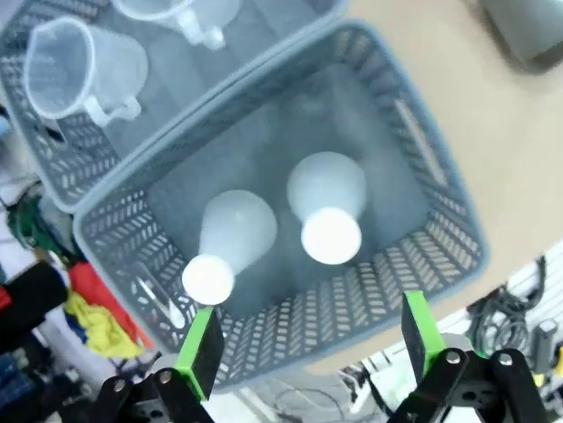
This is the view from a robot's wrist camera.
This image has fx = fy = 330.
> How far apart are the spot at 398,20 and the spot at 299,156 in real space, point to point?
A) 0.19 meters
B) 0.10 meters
A
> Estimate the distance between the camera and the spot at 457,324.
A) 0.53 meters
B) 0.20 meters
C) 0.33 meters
A
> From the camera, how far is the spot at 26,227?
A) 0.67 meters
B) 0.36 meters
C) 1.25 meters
C
